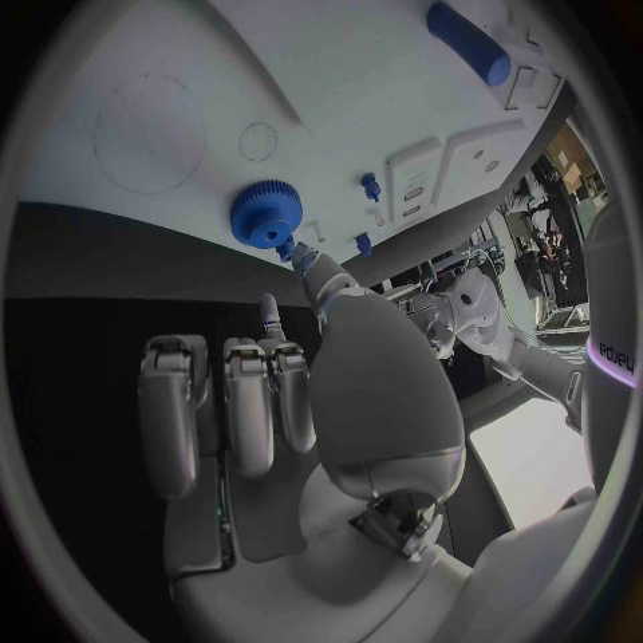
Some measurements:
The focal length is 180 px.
Tell me how far into the scene the gear at (267, 216) sits, measured from the camera. Give it in centimetres.
11.9 centimeters.
Tell me how far into the scene the point at (229, 162) sits, measured from the camera. Give it in centimetres.
8.5 centimeters.
Tell me how far into the scene the point at (217, 139) sits, measured from the camera. Give it in centimetres.
6.9 centimeters.
Tell me how far into the scene the point at (249, 141) sits, measured from the camera. Give it in centimetres.
7.9 centimeters.
Tell me how far into the scene the point at (310, 152) sits, measured from the camera. Give it in centimetres.
10.1 centimeters.
